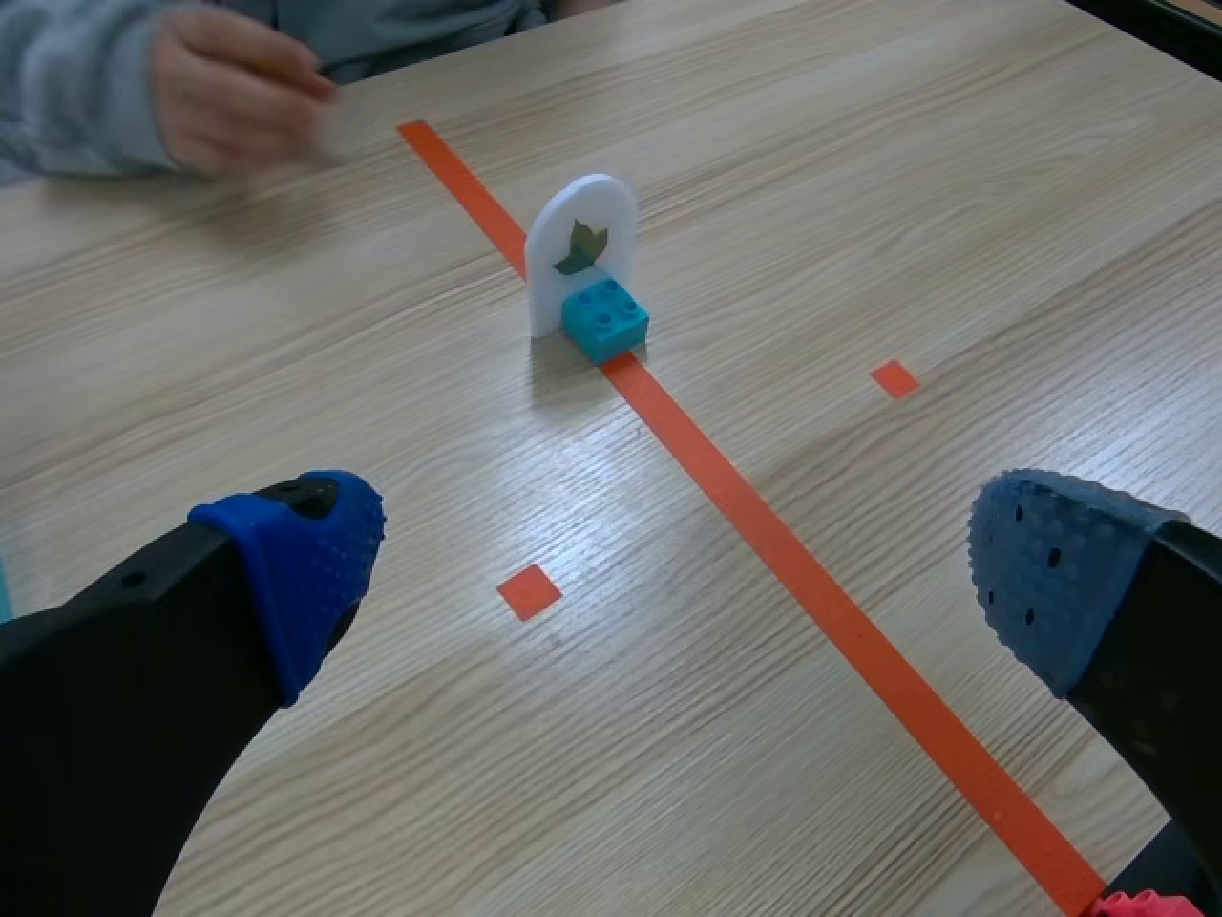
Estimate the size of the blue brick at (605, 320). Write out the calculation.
Physical span ≈ 3.6 cm
Endpoints: (587, 286), (622, 352)
Span in the image = √((622 - 587)² + (352 - 286)²) = 75 px
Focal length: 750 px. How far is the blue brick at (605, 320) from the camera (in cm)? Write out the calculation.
Distance = focal length × physical span / span in the image = 750 × 3.6 / 75 = 36.0 cm
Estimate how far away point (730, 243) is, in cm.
41.8
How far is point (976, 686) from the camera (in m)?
0.295
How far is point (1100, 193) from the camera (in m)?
0.447
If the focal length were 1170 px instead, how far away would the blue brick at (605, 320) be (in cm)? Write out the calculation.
Distance = focal length × physical span / span in the image = 1170 × 3.6 / 75 = 56.2 cm
